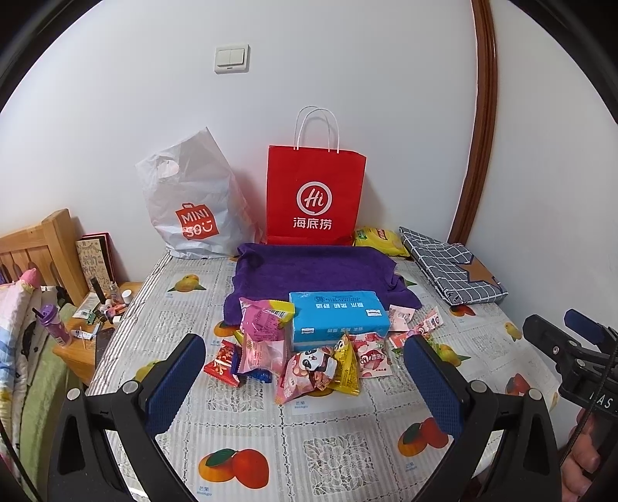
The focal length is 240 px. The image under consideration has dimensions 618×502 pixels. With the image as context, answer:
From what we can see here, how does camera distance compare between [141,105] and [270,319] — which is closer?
[270,319]

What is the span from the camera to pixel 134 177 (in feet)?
1.776

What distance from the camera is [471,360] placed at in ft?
1.116

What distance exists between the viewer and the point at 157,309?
1.314 feet

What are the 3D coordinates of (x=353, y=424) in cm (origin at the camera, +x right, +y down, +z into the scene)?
(6.2, 20.2, 25.5)

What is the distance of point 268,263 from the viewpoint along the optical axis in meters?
0.574

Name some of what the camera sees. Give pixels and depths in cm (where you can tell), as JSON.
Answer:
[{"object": "yellow triangular packet", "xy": [346, 367], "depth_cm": 29.9}, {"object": "red paper bag", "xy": [315, 197], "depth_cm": 55.4}, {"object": "pink panda packet", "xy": [305, 373], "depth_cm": 26.8}, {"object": "blue tissue pack", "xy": [336, 319], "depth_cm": 35.0}, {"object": "purple towel", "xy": [309, 270], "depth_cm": 55.9}, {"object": "cluttered nightstand", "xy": [81, 324]}]

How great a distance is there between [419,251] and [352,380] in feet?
1.467

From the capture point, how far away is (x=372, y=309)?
0.372m

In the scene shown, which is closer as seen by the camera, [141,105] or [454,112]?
[141,105]

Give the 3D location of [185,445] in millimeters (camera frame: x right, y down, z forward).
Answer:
(-146, 217, 203)

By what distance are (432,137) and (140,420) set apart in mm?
840

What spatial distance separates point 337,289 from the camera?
0.508 meters

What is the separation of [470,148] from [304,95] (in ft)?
1.947

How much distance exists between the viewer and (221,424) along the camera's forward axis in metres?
0.239

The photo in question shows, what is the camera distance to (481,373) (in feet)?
1.022

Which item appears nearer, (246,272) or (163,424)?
(163,424)

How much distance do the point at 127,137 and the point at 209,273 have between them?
500 millimetres
